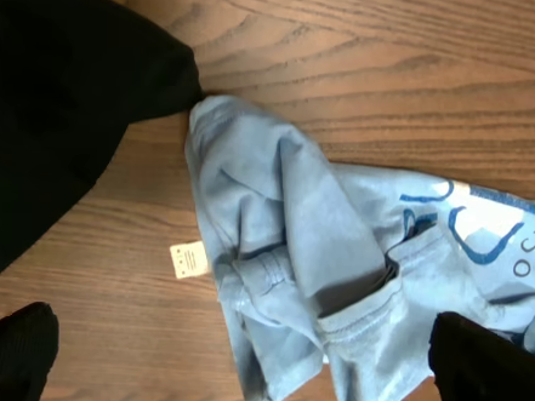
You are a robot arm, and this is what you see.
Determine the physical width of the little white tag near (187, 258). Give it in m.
0.023 m
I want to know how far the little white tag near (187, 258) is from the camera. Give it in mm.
270 mm
